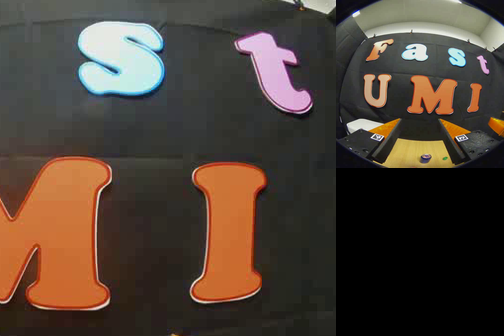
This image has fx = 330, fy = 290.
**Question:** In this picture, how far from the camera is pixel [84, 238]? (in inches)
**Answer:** Measured from the camera, pixel [84, 238] is 20.0 inches away.

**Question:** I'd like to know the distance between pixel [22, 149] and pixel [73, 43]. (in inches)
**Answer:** The direct distance between pixel [22, 149] and pixel [73, 43] works out to 12.7 inches.

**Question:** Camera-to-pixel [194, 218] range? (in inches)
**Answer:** In camera coordinates, pixel [194, 218] has a depth of 22.7 inches.

